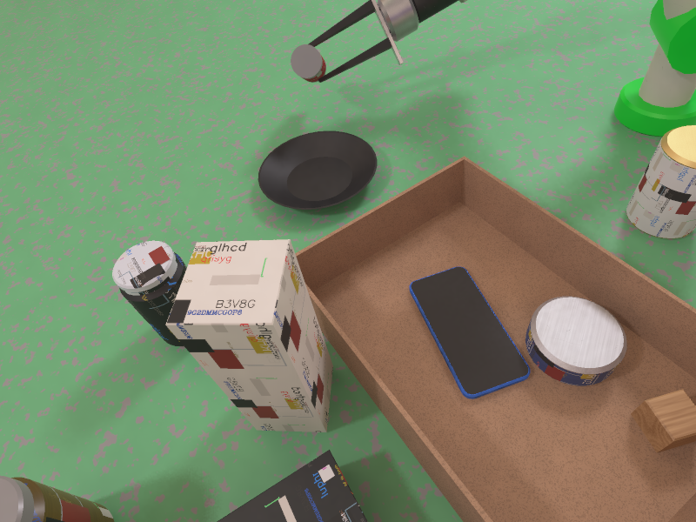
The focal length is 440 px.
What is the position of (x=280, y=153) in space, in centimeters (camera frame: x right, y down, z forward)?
(-10.5, -16.8, 68.5)

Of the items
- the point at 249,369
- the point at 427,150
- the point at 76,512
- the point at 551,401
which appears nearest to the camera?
the point at 249,369

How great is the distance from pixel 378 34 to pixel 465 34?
183 millimetres

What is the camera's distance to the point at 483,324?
467 mm

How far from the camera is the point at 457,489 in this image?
324 mm

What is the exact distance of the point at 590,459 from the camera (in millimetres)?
382

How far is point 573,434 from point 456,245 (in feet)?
0.795

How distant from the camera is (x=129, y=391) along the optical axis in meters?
0.481

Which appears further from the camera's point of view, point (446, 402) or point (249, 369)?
point (446, 402)

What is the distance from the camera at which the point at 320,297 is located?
1.720ft

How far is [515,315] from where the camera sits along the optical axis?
18.81 inches

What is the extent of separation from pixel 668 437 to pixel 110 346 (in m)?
0.569

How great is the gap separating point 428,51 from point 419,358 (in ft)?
2.169

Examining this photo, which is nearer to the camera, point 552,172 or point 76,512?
point 76,512

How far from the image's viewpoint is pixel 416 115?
738 mm

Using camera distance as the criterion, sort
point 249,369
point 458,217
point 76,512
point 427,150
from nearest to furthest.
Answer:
point 249,369 → point 76,512 → point 458,217 → point 427,150

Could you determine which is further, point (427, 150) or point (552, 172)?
point (427, 150)

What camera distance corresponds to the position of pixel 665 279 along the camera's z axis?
48.6cm

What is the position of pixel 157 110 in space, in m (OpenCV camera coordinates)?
(-0.372, -0.294, 0.855)

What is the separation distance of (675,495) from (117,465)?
499 millimetres

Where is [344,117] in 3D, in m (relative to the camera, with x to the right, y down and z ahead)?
(-0.007, -0.247, 0.759)

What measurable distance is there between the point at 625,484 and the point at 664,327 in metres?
0.148

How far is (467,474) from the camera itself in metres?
0.386
